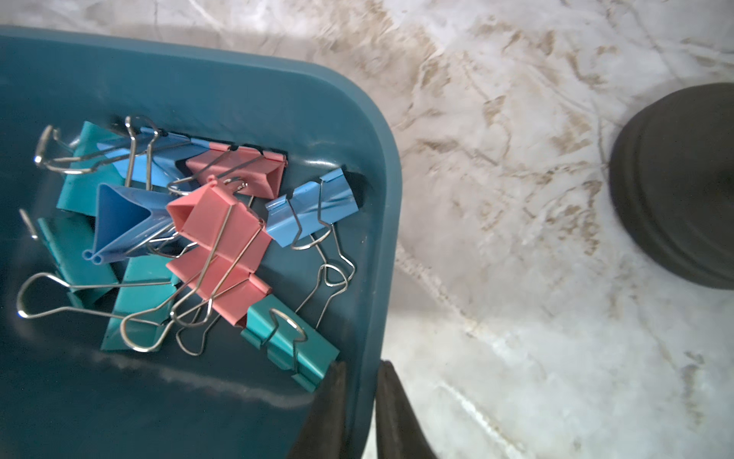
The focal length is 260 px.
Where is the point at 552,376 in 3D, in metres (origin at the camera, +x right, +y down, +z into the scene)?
(0.106, 0.077, 0.143)

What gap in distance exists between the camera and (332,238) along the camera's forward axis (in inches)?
6.02

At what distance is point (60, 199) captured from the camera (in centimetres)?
14.4

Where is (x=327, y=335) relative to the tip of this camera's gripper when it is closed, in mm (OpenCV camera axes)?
(-20, 5, 49)

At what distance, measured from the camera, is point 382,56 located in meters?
0.181

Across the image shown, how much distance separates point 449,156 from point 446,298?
84mm

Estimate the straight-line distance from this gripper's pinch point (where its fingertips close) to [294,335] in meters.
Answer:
0.048

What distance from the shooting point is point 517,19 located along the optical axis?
0.179 meters

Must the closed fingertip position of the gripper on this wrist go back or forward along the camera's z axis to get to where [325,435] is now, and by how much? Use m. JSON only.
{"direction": "back", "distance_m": 0.033}

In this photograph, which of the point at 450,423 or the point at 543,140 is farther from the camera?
the point at 543,140

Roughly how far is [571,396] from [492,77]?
18.6 centimetres

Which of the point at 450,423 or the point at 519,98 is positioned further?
the point at 519,98

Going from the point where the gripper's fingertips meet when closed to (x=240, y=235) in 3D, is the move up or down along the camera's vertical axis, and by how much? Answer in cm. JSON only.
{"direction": "up", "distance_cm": 4.7}

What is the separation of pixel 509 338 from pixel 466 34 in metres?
0.188

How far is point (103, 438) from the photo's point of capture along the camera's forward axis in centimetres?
11.2

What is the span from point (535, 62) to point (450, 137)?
76 millimetres

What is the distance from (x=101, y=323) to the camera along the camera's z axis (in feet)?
0.489

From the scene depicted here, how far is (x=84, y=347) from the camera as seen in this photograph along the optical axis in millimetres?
145

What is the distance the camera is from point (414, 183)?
0.165 m

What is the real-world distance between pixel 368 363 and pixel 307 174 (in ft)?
0.363

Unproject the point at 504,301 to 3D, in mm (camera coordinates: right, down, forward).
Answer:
(83, 40, 150)

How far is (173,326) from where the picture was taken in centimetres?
14.7

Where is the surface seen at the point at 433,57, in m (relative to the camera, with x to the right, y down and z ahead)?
(0.050, -0.110, 0.178)
